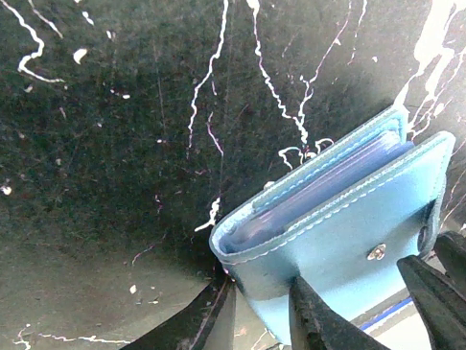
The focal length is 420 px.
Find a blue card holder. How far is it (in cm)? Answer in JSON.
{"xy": [336, 241], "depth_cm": 13.4}
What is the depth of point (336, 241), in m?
0.134
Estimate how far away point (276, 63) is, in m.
0.091
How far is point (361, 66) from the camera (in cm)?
10.8
